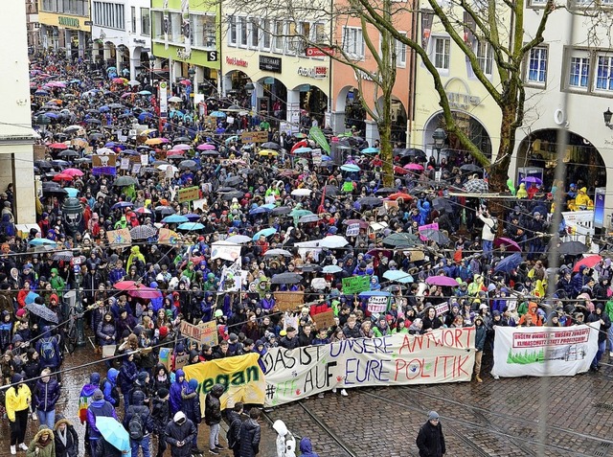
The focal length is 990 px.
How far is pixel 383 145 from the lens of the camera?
109 ft

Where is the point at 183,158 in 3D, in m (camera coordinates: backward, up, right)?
(-35.75, 2.53, -4.45)

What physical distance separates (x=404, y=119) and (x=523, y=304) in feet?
78.0

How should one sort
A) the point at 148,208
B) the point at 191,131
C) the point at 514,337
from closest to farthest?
the point at 514,337 → the point at 148,208 → the point at 191,131

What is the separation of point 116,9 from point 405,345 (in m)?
61.9

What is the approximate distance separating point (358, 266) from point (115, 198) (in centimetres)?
990

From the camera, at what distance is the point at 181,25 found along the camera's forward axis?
63000 mm

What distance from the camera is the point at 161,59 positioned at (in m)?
68.9

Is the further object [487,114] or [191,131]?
[191,131]

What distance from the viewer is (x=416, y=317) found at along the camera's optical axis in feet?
62.3

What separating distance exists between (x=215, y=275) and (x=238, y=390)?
17.2 ft

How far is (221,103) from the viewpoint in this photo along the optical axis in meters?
54.8

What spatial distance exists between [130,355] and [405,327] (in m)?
5.41

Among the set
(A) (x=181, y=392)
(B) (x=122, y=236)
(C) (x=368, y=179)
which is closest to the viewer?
(A) (x=181, y=392)

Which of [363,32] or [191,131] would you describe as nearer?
[363,32]

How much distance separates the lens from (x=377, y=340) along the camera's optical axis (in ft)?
58.9

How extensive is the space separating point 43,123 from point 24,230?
444 inches

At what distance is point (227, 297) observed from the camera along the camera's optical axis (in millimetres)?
20562

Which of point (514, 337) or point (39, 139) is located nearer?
point (514, 337)

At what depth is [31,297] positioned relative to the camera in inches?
752

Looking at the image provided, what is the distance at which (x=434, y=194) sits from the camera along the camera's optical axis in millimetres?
29453

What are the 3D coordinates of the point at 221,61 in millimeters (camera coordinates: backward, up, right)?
(-56781, 9580, -4872)

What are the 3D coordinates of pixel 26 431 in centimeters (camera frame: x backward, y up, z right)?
(-1605, -330, -455)
